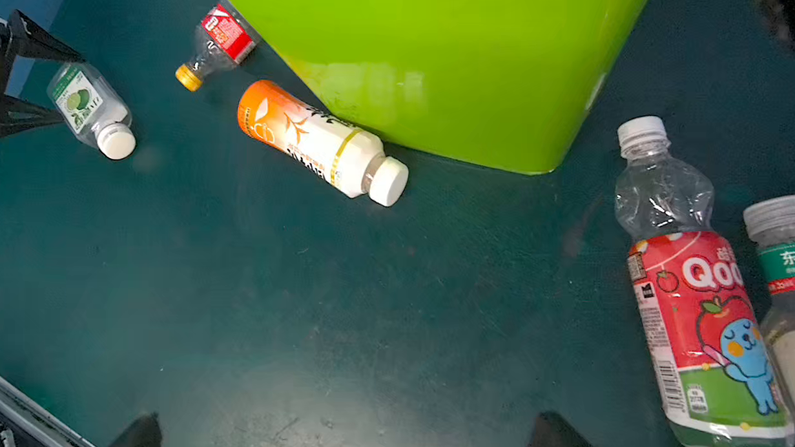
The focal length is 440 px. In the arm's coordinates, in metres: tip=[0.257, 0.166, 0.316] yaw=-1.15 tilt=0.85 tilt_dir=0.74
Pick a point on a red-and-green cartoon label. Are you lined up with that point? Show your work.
Red-and-green cartoon label: at (706, 345)
Where the gripper would land if lowered vertically: (455, 373)
Gap right in the picture ≈ 0.157 m
Gap up in the picture ≈ 0.017 m
Picture right, in the arm's axes = (cos(yaw), sin(yaw)) = (cos(-1.15), sin(-1.15)) = (0.408, -0.913)
Picture up, in the arm's axes = (-sin(yaw), cos(yaw)) = (0.913, 0.408)
Move = gap right · picture right + gap up · picture up = 0.157 · (0.408, -0.913) + 0.017 · (0.913, 0.408) = (0.080, -0.136) m
Goal = tip + move = (0.257, 0.166) + (0.080, -0.136) = (0.337, 0.030) m
Distance to move = √(0.080² + (-0.136)²) = 0.158 m
Lined up (within 0.02 m)? 0.158 ≥ 0.02, so no
